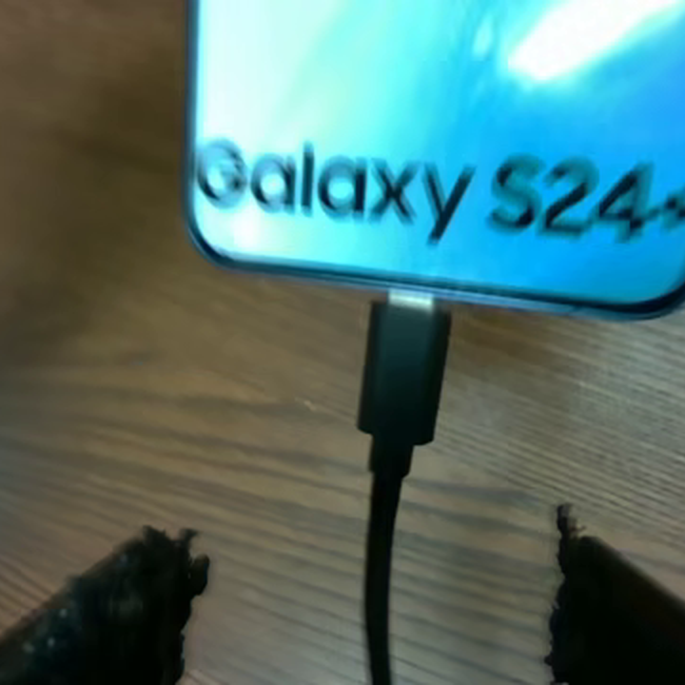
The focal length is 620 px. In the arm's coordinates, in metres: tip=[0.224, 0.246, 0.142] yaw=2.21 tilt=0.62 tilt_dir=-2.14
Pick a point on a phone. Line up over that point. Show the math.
Phone: pixel (455, 149)
Going straight down, the gripper lands at: (479, 485)
Error right in the image ≈ 0.015 m (measured parallel to the ground, though from here the point appears left of the landing spot)
Error up in the image ≈ 0.057 m
Image right, in the arm's axes = (cos(yaw), sin(yaw)) = (cos(2.21), sin(2.21)) = (-0.597, 0.803)
Image up, in the arm's axes = (-sin(yaw), cos(yaw)) = (-0.803, -0.597)
Move = error right × image right + error up × image up = 0.015 × (-0.597, 0.803) + 0.057 × (-0.803, -0.597) = (-0.055, -0.022) m
Goal = tip + move = (0.224, 0.246) + (-0.055, -0.022) = (0.169, 0.224) m
Length of the move = √((-0.055)² + (-0.022)²) = 0.059 m
Lined up before moving (within 0.02 m)? 0.059 ≥ 0.02, so no
